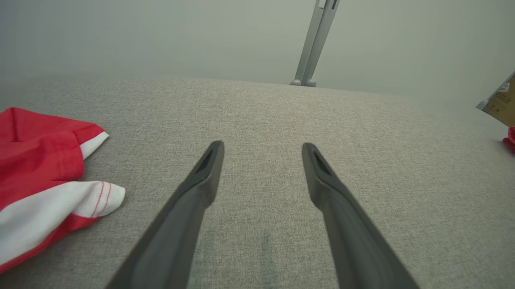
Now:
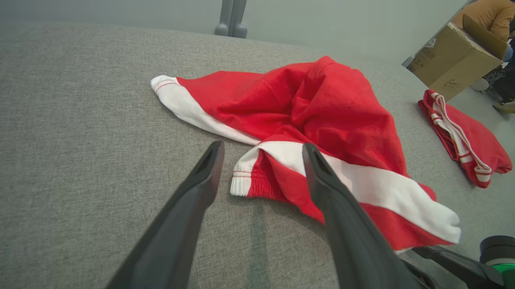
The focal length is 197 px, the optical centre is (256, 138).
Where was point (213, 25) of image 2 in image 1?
[289, 81]
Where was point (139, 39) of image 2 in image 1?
[259, 88]
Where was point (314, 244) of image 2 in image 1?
[427, 245]
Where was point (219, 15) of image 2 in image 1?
[294, 73]
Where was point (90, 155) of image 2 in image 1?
[251, 158]
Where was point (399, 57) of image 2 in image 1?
[471, 102]
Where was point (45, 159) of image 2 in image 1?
[224, 158]
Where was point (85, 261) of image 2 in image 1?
[260, 224]
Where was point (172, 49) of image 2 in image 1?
[282, 95]
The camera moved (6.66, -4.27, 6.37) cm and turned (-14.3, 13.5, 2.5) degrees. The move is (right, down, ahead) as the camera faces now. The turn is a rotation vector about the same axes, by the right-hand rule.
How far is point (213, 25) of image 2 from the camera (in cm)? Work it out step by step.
Same point in image 1: (289, 81)
Lens distortion: small
With the camera's turn undone = (289, 81) rotated by (14.3, -13.5, -2.5) degrees = (239, 23)
Disparity in x = 239 - 213 = 26 px
Pixels from centre = 239 - 256 = -17 px
Depth = (focal length × move right - pixels from centre × move ahead) / disparity = (197 × 6.66 - (-17) × 6.37) / 26 = (1312.02 - (-108.29)) / 26 = 1420.31 / 26 = 54.6 cm
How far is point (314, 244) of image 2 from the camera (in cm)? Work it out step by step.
Same point in image 1: (427, 245)
Lens distortion: too large to triangulate
Depth ≈ 15.8 cm
